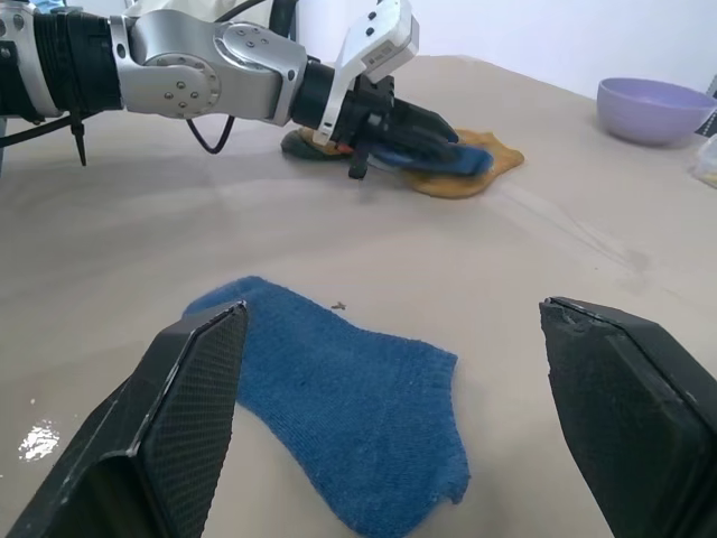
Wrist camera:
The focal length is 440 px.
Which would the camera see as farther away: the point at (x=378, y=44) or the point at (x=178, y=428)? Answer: point at (x=378, y=44)
